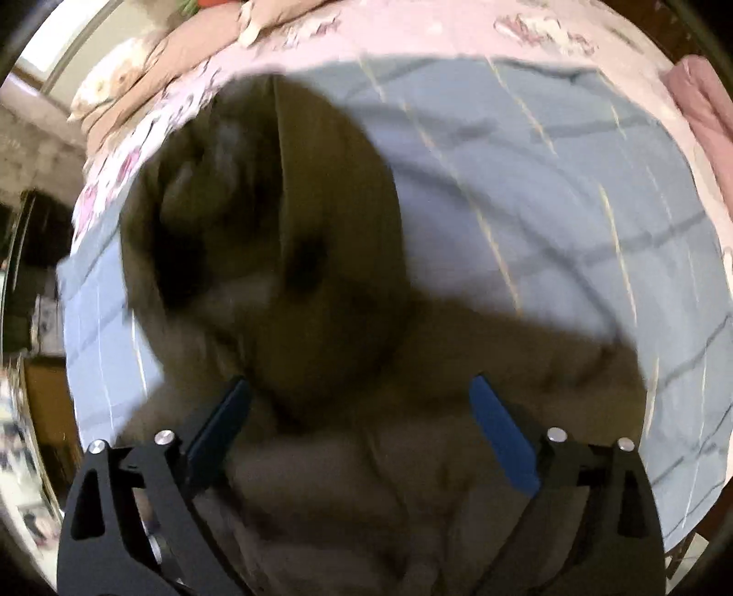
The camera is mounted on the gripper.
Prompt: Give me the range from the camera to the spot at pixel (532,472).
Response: around 5 cm

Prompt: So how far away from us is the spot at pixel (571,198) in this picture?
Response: around 19 cm

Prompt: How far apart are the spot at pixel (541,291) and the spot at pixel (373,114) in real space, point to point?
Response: around 24 cm

